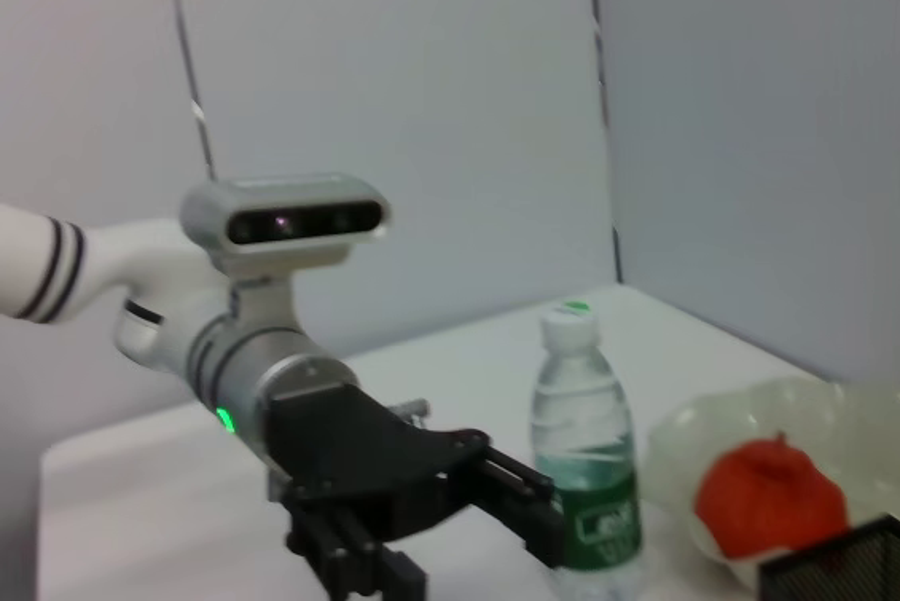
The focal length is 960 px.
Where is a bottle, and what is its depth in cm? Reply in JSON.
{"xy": [582, 442], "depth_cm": 53.7}
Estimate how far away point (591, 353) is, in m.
0.538
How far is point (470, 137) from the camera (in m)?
0.982
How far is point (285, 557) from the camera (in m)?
0.647
